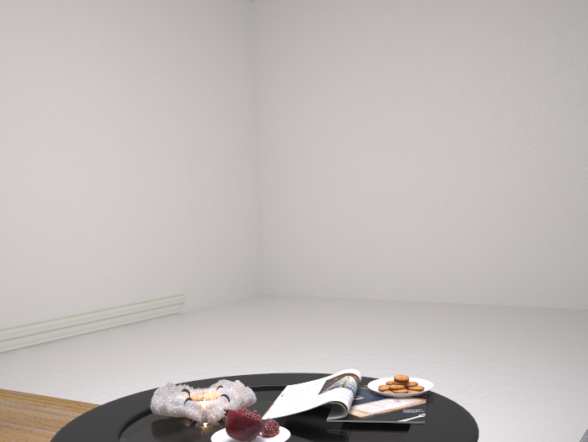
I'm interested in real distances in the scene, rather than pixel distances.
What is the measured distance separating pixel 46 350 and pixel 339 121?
133 inches

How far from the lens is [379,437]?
1.56 metres

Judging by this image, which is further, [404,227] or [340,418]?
[404,227]

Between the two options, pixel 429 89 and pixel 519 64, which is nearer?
pixel 519 64

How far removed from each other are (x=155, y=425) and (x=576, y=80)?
5.07m

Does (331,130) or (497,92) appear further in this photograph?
(331,130)

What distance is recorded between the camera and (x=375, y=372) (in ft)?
13.1

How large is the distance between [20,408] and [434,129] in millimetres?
4213

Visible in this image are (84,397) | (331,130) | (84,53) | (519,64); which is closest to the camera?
(84,397)

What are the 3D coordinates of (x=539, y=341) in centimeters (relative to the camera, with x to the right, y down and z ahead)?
(155, 76, 464)

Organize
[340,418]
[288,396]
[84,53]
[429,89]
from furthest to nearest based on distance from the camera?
1. [429,89]
2. [84,53]
3. [288,396]
4. [340,418]

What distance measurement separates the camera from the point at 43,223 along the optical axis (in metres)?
5.20

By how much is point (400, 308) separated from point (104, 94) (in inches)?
116

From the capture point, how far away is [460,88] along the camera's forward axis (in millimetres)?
6304

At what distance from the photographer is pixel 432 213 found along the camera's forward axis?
6484mm

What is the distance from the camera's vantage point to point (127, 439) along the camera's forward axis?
5.29ft

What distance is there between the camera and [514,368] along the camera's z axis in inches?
156

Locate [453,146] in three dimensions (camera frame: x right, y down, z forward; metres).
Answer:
(1.37, -0.64, 6.36)

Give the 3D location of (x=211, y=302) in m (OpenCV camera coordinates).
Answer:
(-0.75, 0.74, 6.76)

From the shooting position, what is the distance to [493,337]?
190 inches

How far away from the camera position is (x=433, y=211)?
6.48 m

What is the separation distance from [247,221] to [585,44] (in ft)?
11.2

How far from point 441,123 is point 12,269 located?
12.0ft
